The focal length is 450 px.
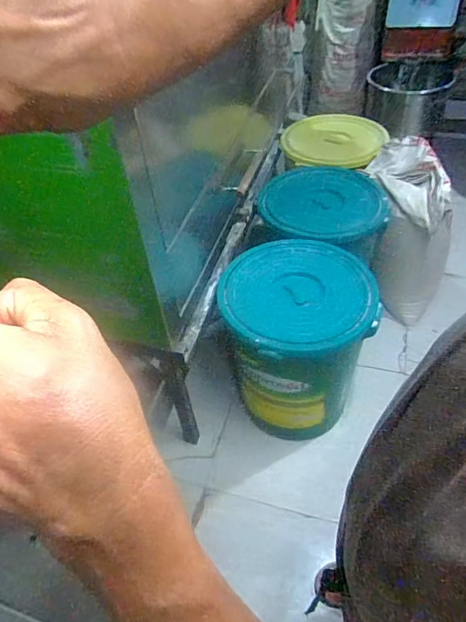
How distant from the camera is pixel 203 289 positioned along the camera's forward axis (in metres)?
1.297

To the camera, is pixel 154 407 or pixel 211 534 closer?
pixel 211 534

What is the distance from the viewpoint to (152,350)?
1.189 meters

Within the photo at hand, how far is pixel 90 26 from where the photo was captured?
183 mm

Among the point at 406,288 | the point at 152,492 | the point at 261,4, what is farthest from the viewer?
the point at 406,288

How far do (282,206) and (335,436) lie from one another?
2.668ft

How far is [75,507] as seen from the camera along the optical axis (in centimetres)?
16.6

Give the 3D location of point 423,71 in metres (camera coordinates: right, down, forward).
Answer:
(1.054, -1.325, 2.471)

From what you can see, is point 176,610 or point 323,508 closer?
point 176,610

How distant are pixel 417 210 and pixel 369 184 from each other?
222 millimetres

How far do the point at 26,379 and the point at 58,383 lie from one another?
11 millimetres

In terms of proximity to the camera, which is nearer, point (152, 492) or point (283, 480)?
point (152, 492)

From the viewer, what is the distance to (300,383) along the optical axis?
126.8 cm

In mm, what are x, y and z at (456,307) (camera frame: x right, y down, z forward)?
(970, -16, 1940)

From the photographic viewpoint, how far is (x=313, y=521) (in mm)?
1330

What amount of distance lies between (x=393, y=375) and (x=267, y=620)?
3.114ft

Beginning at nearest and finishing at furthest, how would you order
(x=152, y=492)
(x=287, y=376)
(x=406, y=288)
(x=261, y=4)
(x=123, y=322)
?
(x=152, y=492) < (x=261, y=4) < (x=123, y=322) < (x=287, y=376) < (x=406, y=288)

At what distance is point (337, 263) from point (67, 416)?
1249mm

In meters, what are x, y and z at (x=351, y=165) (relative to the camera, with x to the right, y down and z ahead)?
(0.461, -0.569, 1.743)

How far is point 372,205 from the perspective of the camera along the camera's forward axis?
1529 millimetres

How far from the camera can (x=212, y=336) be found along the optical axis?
1.713 metres

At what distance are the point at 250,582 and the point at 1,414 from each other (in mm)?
1300

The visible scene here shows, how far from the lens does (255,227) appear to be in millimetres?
1520
